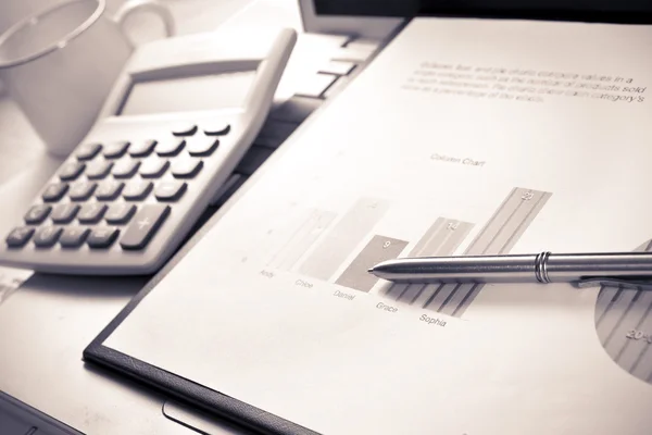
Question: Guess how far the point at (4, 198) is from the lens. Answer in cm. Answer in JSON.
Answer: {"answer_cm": 58.9}

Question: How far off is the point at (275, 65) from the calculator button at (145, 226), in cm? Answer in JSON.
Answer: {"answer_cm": 10.9}

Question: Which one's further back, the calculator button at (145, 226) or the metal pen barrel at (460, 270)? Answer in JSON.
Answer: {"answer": "calculator button"}

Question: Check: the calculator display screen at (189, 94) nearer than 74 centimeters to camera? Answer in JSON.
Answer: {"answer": true}

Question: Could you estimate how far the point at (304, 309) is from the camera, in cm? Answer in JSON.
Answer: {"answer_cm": 41.0}

